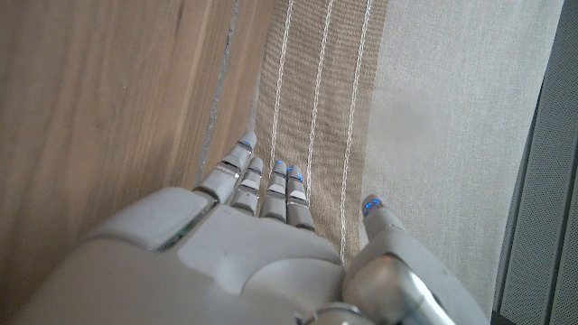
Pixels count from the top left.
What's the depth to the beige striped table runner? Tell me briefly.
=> The depth of the beige striped table runner is 54.7 centimetres.
